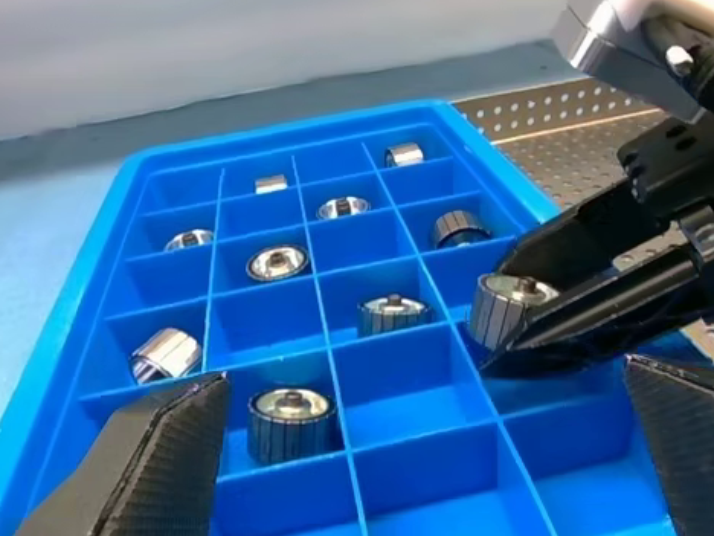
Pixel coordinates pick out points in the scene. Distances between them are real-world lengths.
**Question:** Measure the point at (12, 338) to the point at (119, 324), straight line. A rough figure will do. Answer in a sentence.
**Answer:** The straight-line distance between the point at (12, 338) and the point at (119, 324) is 13 cm.

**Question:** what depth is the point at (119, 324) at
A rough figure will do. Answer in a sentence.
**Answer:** The point at (119, 324) appears at a camera distance of 27 cm.

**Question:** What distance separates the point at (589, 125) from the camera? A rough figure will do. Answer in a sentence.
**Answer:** From the viewpoint of this photo, the point at (589, 125) is 50 cm away.

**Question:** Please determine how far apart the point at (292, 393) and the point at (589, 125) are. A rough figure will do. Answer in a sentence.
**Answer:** Measured point to point, the point at (292, 393) and the point at (589, 125) are 39 cm apart.

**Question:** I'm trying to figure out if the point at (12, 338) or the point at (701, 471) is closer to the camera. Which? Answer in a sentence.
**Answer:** In the depth comparison of the point at (12, 338) and the point at (701, 471), the closer one is the point at (701, 471).

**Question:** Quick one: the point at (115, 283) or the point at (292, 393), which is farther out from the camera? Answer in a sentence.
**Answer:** From the camera's viewpoint, the farther of the point at (292, 393) and the point at (115, 283) is the point at (115, 283).

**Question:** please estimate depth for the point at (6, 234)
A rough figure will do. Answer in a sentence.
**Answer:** The z-distance from the camera to the point at (6, 234) is 48 cm.

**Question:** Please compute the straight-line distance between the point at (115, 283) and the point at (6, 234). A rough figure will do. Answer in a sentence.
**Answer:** Measured point to point, the point at (115, 283) and the point at (6, 234) are 24 cm apart.

